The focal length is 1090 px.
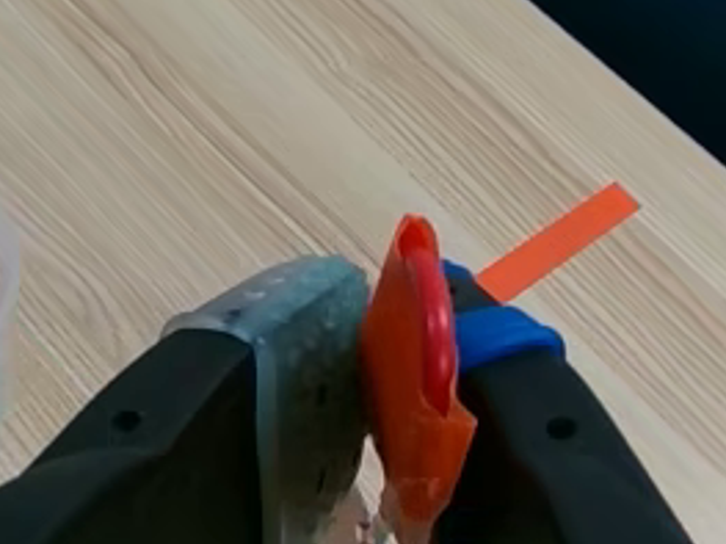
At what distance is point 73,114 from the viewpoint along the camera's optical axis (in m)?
0.52

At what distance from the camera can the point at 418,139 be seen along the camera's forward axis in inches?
21.49

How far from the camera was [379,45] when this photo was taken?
58.0cm

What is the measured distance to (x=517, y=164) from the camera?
0.55m

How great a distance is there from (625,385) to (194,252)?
20.1 centimetres

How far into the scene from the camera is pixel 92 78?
536 millimetres

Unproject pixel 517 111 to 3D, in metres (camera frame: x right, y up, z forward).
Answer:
(0.082, 0.085, 0.568)

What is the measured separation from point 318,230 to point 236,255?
4.0 cm

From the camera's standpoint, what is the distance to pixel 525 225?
0.52 m

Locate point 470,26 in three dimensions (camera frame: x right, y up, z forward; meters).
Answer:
(0.061, 0.137, 0.600)

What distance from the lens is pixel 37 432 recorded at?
1.406 ft

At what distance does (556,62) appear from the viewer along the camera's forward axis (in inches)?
23.37

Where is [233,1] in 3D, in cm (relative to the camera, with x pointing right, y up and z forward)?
(-6.8, 14.3, 58.3)

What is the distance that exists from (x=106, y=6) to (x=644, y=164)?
289 mm

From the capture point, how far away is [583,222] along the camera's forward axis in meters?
0.53
